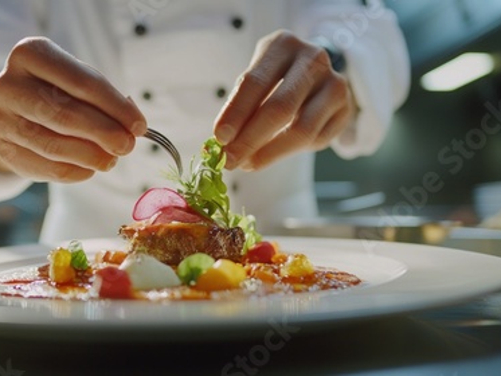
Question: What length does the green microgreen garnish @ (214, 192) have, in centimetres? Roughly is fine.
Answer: 6 cm.

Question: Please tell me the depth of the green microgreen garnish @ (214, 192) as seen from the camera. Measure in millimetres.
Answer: Roughly 608 mm.

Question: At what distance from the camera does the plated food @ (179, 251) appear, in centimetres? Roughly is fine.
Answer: I'd estimate 60 cm.

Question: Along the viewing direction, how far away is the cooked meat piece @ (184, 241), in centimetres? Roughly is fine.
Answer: I'd estimate 60 cm.

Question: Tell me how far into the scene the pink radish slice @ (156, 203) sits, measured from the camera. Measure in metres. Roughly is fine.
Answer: It's roughly 0.63 m from the lens.

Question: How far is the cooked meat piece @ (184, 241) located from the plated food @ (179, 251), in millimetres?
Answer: The distance is about 7 mm.

